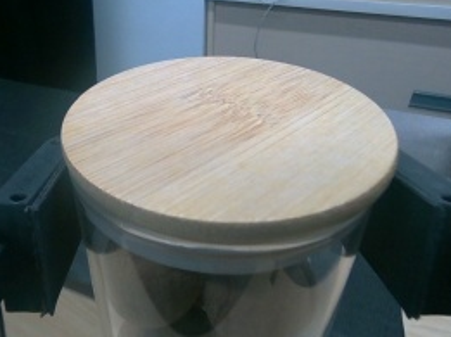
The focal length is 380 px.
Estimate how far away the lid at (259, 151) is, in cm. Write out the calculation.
Actual size ≈ 5.8 cm
Opposite edges: (64, 151), (396, 151)
Size in pixels = 396 − 64 = 332 px
Depth = focal length × actual size / size in pixels = 380 × 5.8 / 332 = 6.6 cm
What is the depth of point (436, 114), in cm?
134.8
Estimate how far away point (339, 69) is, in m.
1.408
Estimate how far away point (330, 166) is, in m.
0.061
